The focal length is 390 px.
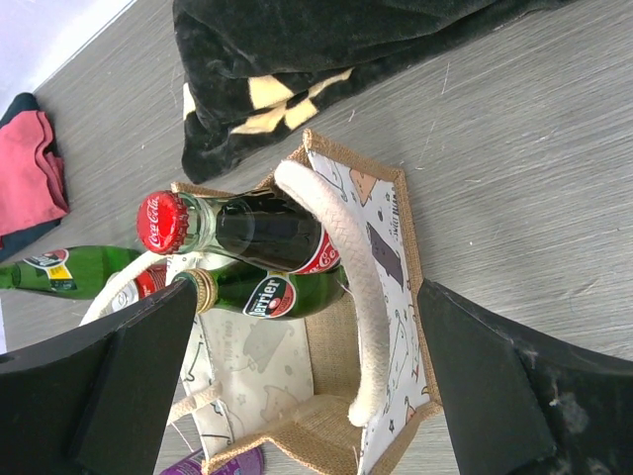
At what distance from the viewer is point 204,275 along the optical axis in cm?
24.1

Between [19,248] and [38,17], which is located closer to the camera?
[38,17]

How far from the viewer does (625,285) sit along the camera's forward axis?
0.278 m

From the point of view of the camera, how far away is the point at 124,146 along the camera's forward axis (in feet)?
1.844

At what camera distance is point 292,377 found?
366 millimetres

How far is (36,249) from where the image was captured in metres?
0.680

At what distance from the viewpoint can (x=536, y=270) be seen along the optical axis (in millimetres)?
305

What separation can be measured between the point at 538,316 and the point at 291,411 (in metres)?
0.208

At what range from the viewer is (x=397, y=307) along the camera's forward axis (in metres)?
0.282

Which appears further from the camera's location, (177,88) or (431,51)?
(177,88)

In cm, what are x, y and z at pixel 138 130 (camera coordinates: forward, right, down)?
(54.6, -24.3, -15.8)

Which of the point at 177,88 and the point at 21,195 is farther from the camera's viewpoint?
the point at 21,195

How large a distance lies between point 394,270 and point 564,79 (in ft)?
0.650

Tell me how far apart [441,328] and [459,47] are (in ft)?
0.988

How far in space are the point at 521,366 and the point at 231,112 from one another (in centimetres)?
38.8

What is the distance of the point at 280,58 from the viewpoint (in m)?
0.330

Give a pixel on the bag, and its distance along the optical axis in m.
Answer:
(388, 228), 0.314 m

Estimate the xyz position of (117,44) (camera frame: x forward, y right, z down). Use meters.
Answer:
(0.572, -0.288, -0.295)
